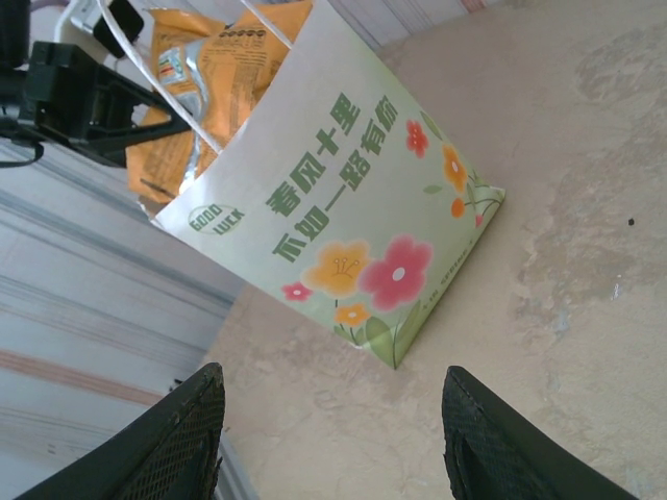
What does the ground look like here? A worn, stained beige-grey floor
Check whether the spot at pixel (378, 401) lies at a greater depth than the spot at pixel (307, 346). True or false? False.
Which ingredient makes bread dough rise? Yeast
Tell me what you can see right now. I see a pale bag printed with flowers and green Chinese writing, with orange packaging inside, a black device at the upper left and two dark gripper fingers at the bottom.
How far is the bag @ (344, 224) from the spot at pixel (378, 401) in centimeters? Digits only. 19.8
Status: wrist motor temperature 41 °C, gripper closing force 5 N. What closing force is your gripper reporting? 5 N
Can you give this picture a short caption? A flowery gift bag with orange packaging inside, tilted in front of a gripper.
